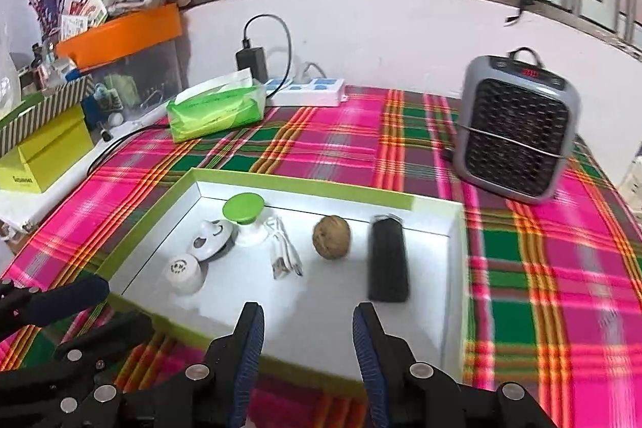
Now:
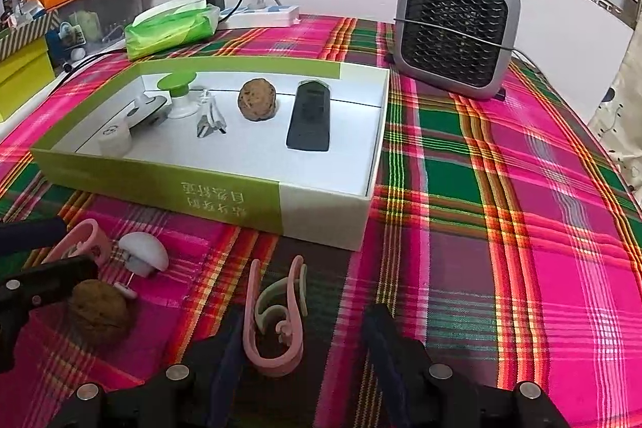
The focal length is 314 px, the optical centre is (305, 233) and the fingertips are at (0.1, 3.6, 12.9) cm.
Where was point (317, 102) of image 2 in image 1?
[394, 246]
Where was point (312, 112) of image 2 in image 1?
[390, 258]
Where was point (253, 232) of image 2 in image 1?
[345, 401]
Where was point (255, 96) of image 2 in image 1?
[332, 241]
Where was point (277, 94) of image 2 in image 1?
[351, 228]
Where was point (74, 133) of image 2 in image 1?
[136, 255]
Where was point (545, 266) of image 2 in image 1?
[582, 399]
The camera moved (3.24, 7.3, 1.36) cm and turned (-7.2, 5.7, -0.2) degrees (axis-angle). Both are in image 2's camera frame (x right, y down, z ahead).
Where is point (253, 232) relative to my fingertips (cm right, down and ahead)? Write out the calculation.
In image 1: (345, 401)
Lens distortion: too large to triangulate
Depth: about 15.7 cm
Right of the camera = (x - centre x) * depth / focal length = (253 - 305) * 15.7 / 314 = -2.6 cm
Down from the camera = (y - centre y) * depth / focal length = (232 - 233) * 15.7 / 314 = 0.0 cm
Offset = (right, down, depth) - fingertips = (-2.6, 0.0, 15.7) - (0.1, 3.6, 12.9) = (-2.7, -3.6, 2.8) cm
Between the fingers? no
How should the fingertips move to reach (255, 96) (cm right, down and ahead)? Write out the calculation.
In image 1: (332, 241)
Lens distortion: too large to triangulate
Depth: about 20.2 cm
Right of the camera: about -3.5 cm
Down from the camera: about -9.5 cm
Offset = (right, down, depth) - fingertips = (-3.5, -9.5, 20.2) - (0.1, 3.6, 12.9) = (-3.6, -13.1, 7.3) cm
Between the fingers? no
